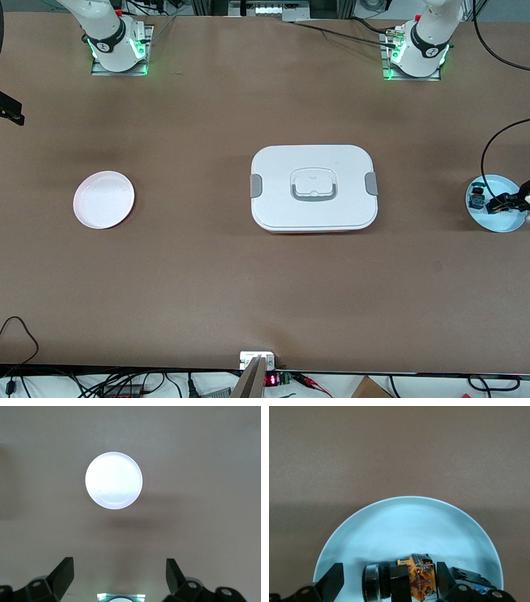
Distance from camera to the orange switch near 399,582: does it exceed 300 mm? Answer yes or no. no
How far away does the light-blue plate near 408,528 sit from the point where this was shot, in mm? ~167 mm
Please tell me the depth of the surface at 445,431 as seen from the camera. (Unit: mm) ~166 mm
